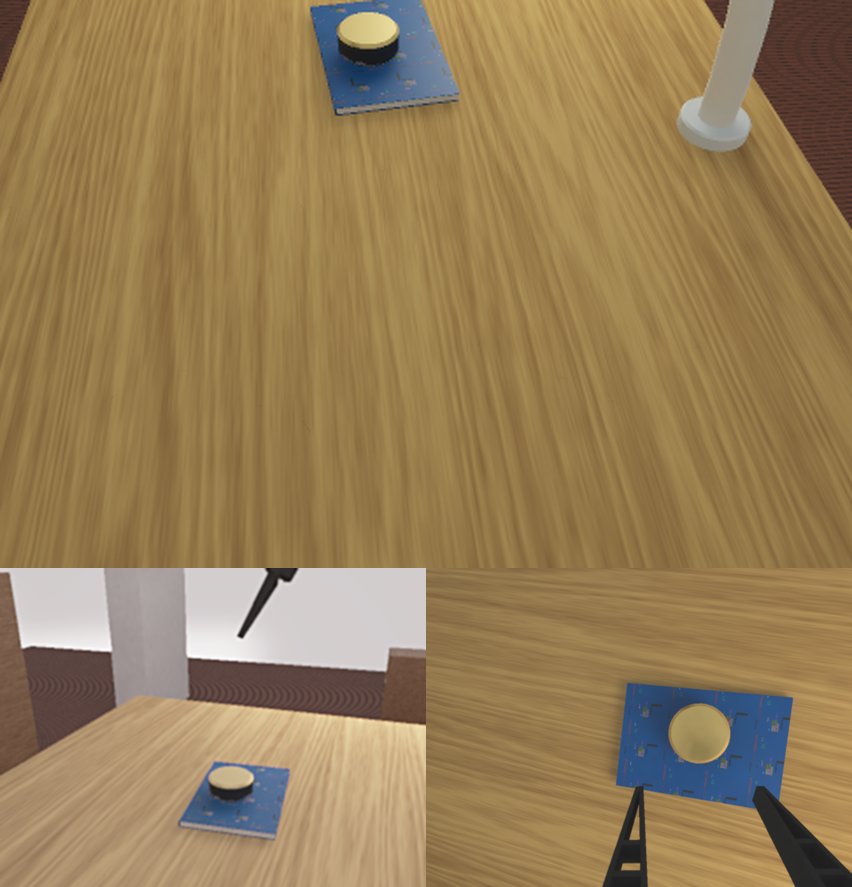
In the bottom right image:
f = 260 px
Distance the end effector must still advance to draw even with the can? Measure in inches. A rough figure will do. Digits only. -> 9
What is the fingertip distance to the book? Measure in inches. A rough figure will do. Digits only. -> 12
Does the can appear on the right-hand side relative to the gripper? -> yes
